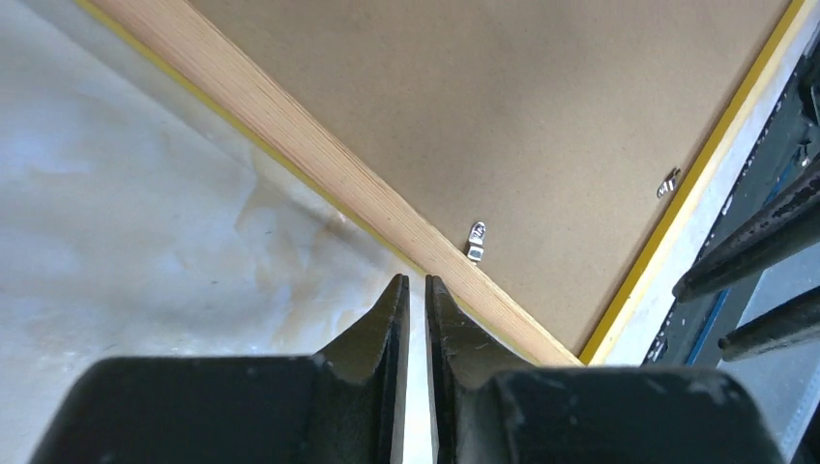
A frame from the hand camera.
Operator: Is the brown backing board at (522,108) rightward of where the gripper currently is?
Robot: Yes.
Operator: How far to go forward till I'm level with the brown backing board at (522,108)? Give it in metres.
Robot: 0.072 m.
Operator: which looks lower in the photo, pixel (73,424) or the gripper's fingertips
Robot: Pixel (73,424).
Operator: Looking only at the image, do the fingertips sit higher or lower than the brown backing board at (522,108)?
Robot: Lower.
